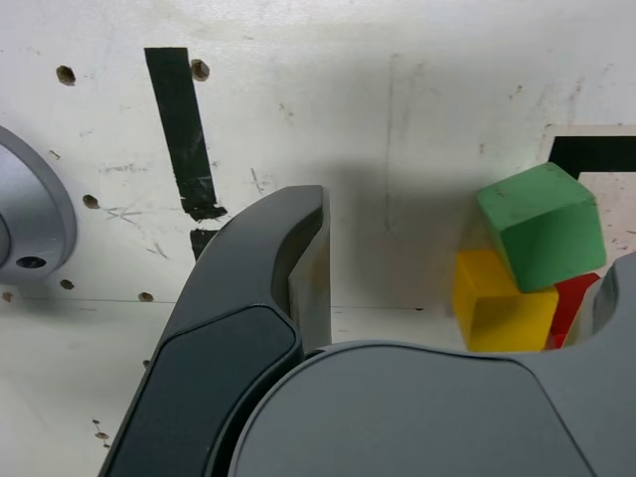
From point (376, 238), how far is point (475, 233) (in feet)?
0.18

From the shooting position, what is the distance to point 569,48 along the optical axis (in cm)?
16.4

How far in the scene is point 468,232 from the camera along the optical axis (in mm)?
214

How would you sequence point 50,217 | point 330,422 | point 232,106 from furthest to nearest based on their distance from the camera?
point 50,217 → point 232,106 → point 330,422

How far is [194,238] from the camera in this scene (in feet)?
0.74

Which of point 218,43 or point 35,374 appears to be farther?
point 35,374

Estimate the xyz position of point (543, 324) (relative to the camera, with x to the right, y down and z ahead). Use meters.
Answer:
(0.117, 0.044, 0.197)

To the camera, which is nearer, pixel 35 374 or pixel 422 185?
pixel 422 185

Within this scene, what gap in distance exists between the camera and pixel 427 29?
0.534 ft

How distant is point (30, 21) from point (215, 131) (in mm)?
90

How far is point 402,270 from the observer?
231 mm

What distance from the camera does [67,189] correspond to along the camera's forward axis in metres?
0.21

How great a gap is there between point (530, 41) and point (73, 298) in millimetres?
297

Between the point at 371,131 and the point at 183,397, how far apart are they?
0.511ft

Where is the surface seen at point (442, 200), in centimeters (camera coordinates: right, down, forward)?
(6.8, -2.1, 20.5)

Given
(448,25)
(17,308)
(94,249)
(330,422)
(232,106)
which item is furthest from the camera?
(17,308)

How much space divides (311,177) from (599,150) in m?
0.14

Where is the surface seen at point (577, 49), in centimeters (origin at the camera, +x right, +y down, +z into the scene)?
(11.2, -8.1, 16.4)

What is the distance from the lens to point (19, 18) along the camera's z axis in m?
0.17

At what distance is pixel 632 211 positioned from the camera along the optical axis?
202mm

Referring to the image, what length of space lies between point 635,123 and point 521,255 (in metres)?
0.08

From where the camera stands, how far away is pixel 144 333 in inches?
10.69
